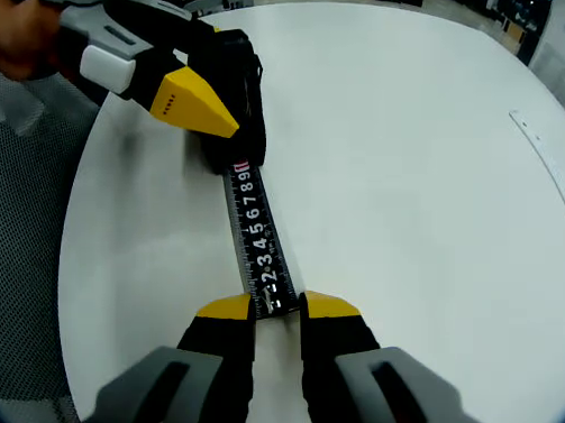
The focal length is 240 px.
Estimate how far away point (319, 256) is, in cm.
13.7
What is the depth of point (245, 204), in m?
0.149
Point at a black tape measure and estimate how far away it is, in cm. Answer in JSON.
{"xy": [264, 268], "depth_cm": 11.8}
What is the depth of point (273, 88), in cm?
23.1
